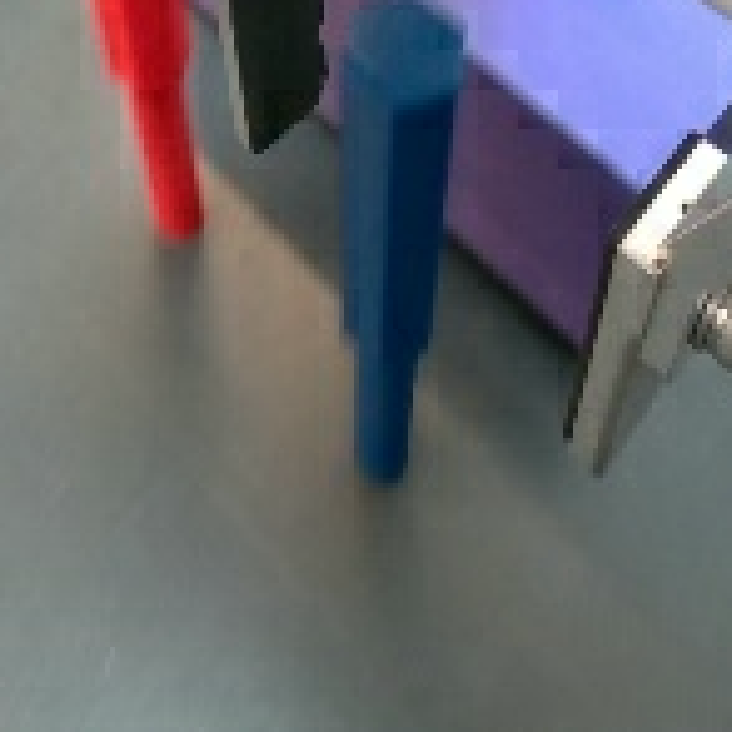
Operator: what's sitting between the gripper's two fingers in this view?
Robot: a blue peg-like piece
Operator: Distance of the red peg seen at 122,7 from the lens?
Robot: 0.188 m
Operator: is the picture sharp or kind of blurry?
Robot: kind of blurry and low-res
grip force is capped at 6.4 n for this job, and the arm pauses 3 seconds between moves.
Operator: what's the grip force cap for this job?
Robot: the grip force is capped at 6.4 n.
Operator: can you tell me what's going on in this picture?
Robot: a gripper's two fingers are on either side of a blue stepped peg over a gray surface, with a red peg and a purple block-like object nearby.
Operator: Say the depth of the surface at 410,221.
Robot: 0.142 m
